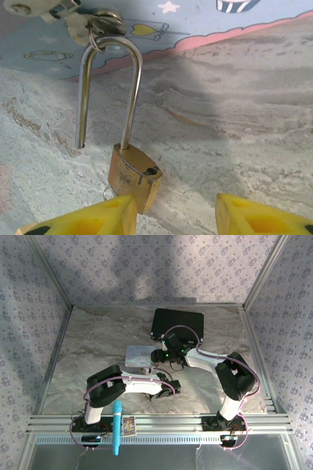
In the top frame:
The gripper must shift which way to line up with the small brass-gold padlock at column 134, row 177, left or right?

It's left for the small brass-gold padlock at column 134, row 177.

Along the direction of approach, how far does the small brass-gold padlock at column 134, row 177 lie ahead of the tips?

0.4in forward.

